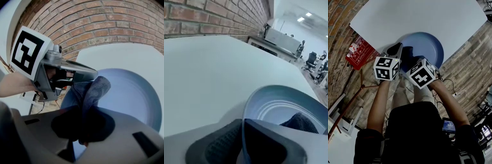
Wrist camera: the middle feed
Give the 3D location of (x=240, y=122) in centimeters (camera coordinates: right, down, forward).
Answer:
(-0.6, 4.4, 10.5)

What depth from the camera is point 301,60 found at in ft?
12.94

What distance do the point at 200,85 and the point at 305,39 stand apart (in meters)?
4.60

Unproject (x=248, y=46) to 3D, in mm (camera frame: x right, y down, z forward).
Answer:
(18, -233, 626)

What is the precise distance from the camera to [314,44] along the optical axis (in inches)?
138.87

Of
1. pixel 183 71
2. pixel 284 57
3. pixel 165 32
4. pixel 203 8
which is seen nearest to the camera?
pixel 183 71

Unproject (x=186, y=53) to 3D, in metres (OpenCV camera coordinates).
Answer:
(-0.182, -0.085, 0.263)

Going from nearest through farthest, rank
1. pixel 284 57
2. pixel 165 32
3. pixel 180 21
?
pixel 165 32 < pixel 180 21 < pixel 284 57

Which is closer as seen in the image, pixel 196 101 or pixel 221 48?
pixel 196 101

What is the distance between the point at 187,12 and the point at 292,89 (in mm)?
456

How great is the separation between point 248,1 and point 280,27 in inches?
139.11

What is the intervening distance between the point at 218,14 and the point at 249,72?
0.44 meters

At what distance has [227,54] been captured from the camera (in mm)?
385

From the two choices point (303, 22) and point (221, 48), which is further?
point (303, 22)

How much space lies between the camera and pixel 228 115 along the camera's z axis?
0.539 ft

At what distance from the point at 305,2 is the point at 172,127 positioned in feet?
11.95

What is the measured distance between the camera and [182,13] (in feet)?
0.92

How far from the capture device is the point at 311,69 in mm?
3694

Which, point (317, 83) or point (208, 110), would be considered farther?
point (317, 83)

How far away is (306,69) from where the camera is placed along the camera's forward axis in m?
3.62

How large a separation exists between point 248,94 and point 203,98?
9.9 cm

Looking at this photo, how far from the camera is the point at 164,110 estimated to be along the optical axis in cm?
11.7

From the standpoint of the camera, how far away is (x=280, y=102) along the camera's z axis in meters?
0.20
